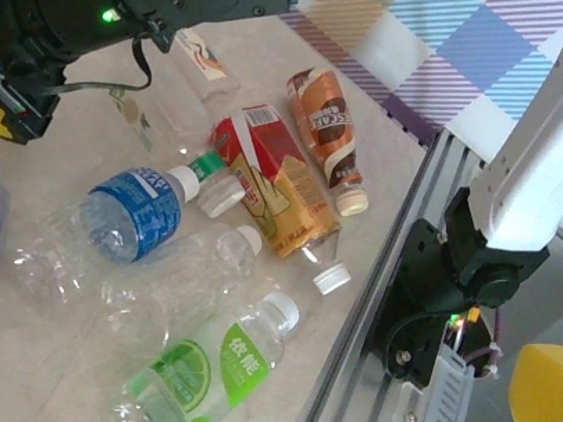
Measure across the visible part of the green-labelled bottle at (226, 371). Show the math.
Real span: about 5.4 cm
Endpoints: (193, 333), (247, 395)
Span in pixels = sqrt((247 - 193)^2 + (395 - 333)^2) = 82 px
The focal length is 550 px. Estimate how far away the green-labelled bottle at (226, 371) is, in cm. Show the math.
Depth = focal length * real span / span in pixels = 550 * 5.4 / 82 = 36.2 cm
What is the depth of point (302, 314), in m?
0.49
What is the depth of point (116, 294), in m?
0.40
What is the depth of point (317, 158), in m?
0.60
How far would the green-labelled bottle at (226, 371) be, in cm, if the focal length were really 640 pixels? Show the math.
Depth = focal length * real span / span in pixels = 640 * 5.4 / 82 = 42.1 cm
